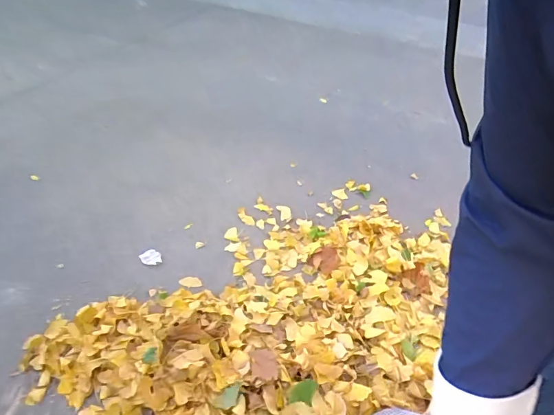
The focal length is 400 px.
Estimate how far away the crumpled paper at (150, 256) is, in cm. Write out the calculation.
Edges: (138, 257), (161, 257)
Actual size: about 7.7 cm
Size in the image = 161 - 138 = 23 px
Depth = focal length * actual size / size in the image = 400 * 7.7 / 23 = 133.9 cm
